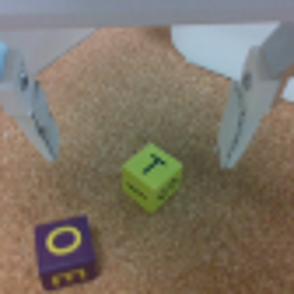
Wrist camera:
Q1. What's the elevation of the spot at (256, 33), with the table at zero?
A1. 54 millimetres

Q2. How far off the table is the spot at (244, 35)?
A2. 50 millimetres

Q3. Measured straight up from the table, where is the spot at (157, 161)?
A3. 35 millimetres

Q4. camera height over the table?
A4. 256 millimetres

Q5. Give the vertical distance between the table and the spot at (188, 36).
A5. 30 millimetres

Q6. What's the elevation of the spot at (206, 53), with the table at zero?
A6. 18 millimetres

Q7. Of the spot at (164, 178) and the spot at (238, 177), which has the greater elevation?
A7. the spot at (164, 178)

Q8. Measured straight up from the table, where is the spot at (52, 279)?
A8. 17 millimetres

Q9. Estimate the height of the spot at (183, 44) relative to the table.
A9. 17 millimetres

